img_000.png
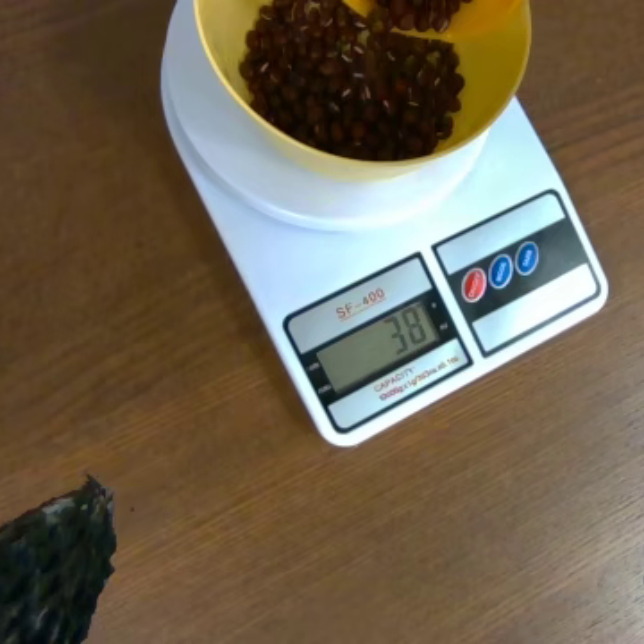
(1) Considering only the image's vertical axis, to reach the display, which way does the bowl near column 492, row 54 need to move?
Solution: down
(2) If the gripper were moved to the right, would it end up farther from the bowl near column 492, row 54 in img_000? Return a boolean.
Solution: false
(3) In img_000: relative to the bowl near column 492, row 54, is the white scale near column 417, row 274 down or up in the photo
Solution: down
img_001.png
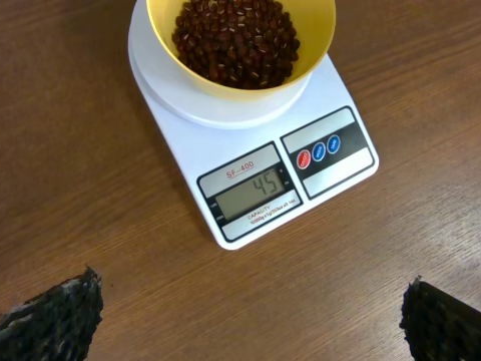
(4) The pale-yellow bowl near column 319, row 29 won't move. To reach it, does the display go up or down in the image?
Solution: up
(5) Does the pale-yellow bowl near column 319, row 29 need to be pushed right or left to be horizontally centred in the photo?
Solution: left
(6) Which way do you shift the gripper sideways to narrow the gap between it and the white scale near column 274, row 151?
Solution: right
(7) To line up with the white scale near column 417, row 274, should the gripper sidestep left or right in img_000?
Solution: right
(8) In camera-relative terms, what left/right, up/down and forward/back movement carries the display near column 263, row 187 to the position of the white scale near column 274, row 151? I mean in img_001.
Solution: right 0.9 cm, then up 2.8 cm, then forward 0.2 cm
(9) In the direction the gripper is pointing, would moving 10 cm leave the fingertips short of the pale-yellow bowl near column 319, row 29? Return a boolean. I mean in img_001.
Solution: true
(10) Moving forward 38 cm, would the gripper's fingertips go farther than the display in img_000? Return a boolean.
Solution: true
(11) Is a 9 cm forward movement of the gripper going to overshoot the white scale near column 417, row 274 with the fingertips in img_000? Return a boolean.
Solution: false
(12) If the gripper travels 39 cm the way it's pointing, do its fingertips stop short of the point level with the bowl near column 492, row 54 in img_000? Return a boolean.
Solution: false
